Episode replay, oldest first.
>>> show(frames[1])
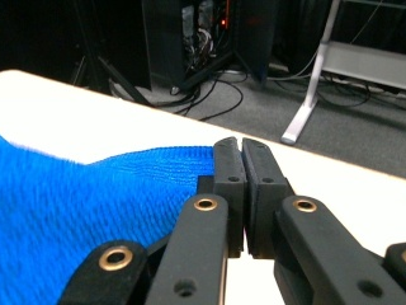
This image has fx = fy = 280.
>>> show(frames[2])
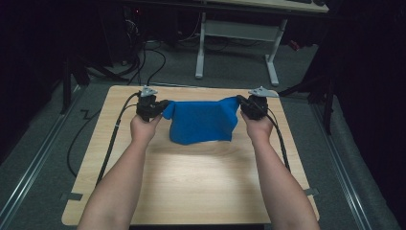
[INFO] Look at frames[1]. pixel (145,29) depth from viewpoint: 1.46 m.
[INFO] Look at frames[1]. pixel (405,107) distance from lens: 1.55 m.
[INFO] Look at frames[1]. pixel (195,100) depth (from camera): 1.63 m.
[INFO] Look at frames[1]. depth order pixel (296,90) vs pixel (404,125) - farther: Pixel (296,90).
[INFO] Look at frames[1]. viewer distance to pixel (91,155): 0.35 m.
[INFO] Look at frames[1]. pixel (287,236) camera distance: 0.07 m.
